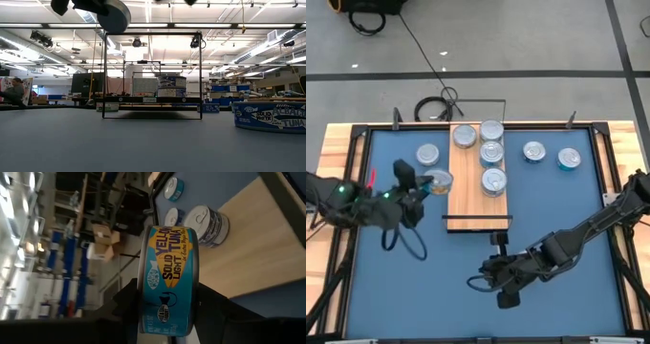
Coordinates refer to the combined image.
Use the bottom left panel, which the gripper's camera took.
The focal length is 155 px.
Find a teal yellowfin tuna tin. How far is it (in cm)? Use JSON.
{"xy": [167, 279], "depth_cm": 8.6}
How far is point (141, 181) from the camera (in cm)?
308.4
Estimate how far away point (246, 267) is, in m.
0.288
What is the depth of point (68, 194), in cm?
429.8
